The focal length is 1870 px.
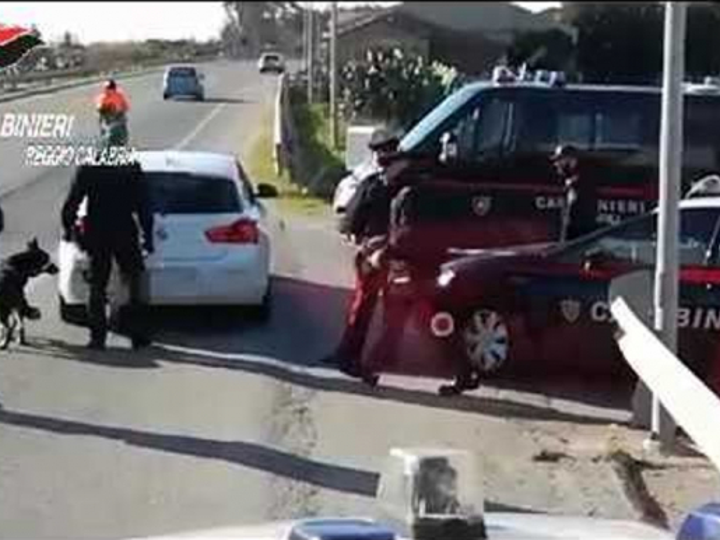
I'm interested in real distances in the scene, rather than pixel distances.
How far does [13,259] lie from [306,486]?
5.07 meters

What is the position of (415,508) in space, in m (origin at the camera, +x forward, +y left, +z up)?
(3.26, -0.10, -0.41)

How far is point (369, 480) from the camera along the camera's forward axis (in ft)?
31.1

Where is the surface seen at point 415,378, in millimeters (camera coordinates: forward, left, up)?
(12860, -384, -744)

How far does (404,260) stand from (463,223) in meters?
6.00

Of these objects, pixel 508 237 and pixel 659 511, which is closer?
pixel 659 511

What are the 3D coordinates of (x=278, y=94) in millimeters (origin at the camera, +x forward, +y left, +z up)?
(44214, 1915, 4143)

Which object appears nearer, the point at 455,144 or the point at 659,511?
the point at 659,511

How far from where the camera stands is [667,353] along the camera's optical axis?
8.76 m

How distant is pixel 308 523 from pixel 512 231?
1598 centimetres

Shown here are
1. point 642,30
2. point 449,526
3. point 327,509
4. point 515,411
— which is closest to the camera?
point 449,526

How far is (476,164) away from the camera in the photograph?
62.9 feet

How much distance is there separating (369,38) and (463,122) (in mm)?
45256

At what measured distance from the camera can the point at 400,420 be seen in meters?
11.3

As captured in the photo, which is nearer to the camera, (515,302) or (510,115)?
(515,302)

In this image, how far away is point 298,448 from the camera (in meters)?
10.4

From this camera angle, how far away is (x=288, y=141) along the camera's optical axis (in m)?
35.2

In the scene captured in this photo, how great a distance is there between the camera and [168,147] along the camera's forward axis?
23.4 meters

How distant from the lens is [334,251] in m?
22.0

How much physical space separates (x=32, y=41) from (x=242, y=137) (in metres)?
22.7

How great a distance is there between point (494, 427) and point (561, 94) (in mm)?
8419

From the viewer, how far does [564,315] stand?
39.7 feet

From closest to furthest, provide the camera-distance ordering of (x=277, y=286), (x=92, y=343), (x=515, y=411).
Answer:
(x=515, y=411)
(x=92, y=343)
(x=277, y=286)
